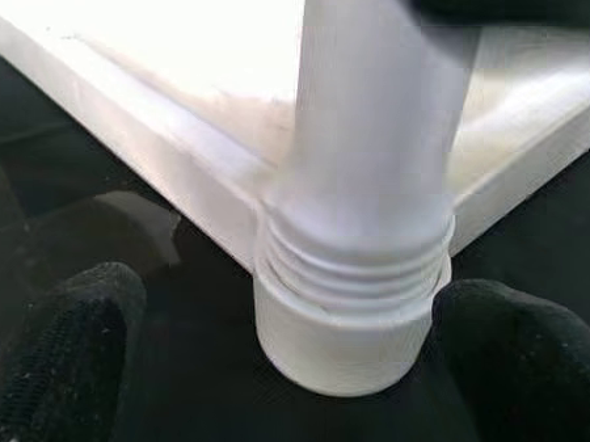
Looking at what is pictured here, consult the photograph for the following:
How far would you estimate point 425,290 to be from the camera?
0.125 m

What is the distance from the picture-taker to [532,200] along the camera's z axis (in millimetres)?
215

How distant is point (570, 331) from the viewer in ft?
0.244

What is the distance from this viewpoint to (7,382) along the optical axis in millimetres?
61

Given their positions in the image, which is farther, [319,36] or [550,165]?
[550,165]

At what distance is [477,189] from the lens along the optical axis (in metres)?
0.167

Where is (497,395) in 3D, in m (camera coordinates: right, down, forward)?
(0.031, 0.027, 0.083)

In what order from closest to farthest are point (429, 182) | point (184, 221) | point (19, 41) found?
point (429, 182)
point (184, 221)
point (19, 41)

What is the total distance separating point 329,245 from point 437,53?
0.044m

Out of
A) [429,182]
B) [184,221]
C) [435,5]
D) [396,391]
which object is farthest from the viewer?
[184,221]

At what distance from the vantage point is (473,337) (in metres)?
0.089

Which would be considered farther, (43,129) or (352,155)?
(43,129)

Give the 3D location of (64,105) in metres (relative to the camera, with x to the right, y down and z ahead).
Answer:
(-0.113, -0.056, 0.249)

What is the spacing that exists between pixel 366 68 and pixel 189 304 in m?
0.100

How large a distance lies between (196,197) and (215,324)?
0.157 ft

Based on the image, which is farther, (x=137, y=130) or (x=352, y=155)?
(x=137, y=130)

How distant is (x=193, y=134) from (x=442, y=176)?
100 mm

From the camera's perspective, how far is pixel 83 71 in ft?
0.731

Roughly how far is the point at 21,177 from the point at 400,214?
0.173 metres

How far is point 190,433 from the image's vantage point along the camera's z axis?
5.09 inches

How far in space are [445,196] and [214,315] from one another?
80 mm

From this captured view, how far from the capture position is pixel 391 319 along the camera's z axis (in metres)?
0.123

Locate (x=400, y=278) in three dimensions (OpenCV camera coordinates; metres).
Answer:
(0.023, 0.013, 0.118)
